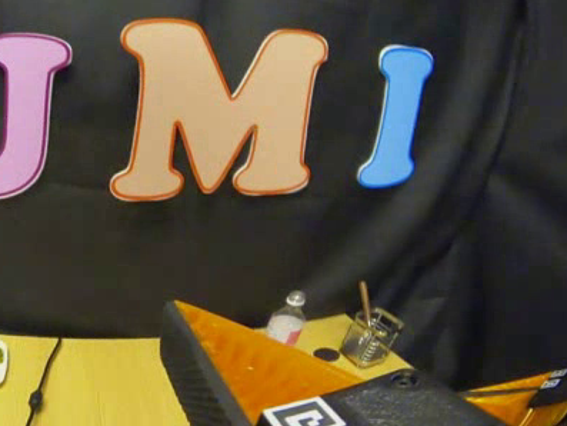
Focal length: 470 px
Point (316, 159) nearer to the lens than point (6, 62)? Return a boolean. false
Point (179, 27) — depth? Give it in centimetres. I'd estimate 58.1 cm.
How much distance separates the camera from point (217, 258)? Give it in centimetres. It's 80.7 cm away.
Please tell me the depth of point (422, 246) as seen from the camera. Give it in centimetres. Its depth is about 104.7 cm.
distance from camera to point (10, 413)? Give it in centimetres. 53.3 cm, roughly.
